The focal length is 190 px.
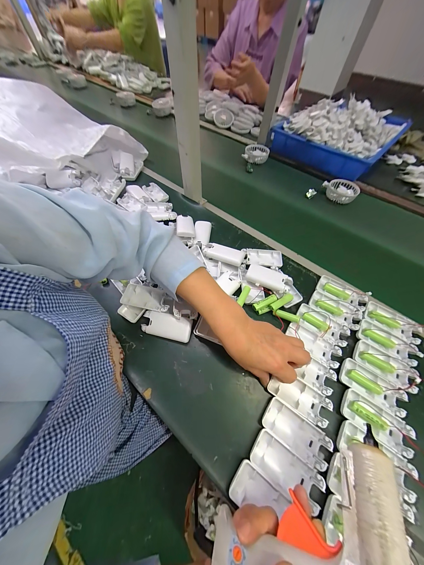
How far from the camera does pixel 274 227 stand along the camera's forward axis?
2.091 ft

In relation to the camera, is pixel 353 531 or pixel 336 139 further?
pixel 336 139

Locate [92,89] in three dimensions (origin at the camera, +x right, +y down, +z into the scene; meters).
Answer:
(-0.704, -1.139, 1.094)

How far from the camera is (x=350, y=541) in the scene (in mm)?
171

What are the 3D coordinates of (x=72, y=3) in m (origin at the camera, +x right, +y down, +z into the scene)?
(-0.909, -1.825, 1.213)

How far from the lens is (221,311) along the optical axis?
26.8 centimetres

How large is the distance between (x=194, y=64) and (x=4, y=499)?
0.63 meters

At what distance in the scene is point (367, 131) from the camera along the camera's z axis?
2.442 feet

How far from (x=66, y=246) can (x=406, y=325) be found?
0.56 metres

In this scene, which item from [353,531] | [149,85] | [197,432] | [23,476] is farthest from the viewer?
[149,85]

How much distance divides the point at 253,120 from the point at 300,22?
32.5cm

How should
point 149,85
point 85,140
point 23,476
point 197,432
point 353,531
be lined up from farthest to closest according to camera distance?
point 149,85, point 85,140, point 197,432, point 353,531, point 23,476

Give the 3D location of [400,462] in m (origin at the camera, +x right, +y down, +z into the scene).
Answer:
(0.263, 0.252, 0.259)

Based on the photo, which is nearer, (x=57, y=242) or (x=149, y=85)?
(x=57, y=242)

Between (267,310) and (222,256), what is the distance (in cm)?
15.2

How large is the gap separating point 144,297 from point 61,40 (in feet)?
6.47

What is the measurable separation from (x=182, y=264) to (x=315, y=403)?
306 mm

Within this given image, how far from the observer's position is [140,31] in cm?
107.8

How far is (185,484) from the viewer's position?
74.7 cm

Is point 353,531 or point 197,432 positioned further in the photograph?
point 197,432

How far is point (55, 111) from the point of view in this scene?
625 mm

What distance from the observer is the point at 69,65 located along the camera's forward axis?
120.8 centimetres

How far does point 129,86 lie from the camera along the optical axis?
102.7 cm
